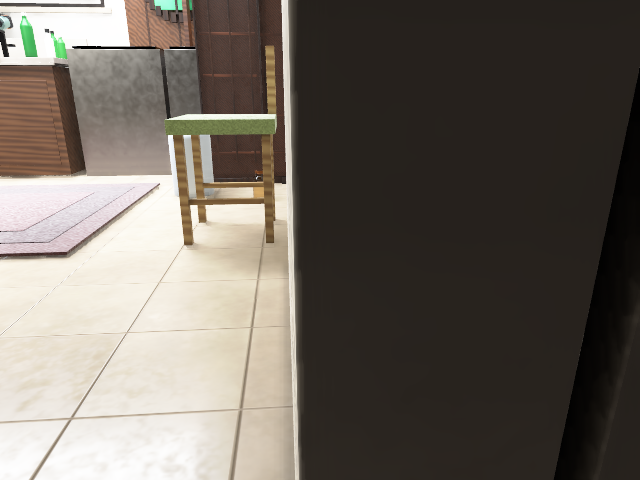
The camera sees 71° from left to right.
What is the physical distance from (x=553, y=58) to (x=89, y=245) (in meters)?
2.138

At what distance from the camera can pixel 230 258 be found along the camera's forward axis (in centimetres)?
182.1

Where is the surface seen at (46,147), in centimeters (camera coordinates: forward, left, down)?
(348.4, 213.6, -72.2)

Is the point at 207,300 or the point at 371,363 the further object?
the point at 207,300

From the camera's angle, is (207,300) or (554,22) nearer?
(554,22)

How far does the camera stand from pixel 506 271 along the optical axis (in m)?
0.172

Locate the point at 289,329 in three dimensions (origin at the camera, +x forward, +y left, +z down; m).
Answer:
(1.276, 0.087, 0.256)

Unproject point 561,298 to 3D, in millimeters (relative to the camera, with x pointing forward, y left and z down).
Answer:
(178, -96, 23)

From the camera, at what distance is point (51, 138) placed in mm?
3466

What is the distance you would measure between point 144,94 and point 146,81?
9.8cm

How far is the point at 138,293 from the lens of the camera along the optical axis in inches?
59.34

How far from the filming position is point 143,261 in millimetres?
1791

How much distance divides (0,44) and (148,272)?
3455 millimetres

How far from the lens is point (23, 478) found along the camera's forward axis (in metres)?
0.787

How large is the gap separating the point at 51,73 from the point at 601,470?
4012 mm

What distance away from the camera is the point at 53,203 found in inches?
102.41

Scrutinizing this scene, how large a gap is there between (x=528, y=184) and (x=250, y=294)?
1386 millimetres

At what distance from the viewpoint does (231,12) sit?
290.4cm

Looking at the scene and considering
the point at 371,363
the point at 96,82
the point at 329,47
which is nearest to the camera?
the point at 329,47

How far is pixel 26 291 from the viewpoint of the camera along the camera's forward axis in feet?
5.002

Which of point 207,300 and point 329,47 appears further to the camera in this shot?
point 207,300

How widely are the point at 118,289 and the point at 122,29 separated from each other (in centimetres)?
383.4

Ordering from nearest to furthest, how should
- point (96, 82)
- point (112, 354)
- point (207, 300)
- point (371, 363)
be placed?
1. point (371, 363)
2. point (112, 354)
3. point (207, 300)
4. point (96, 82)
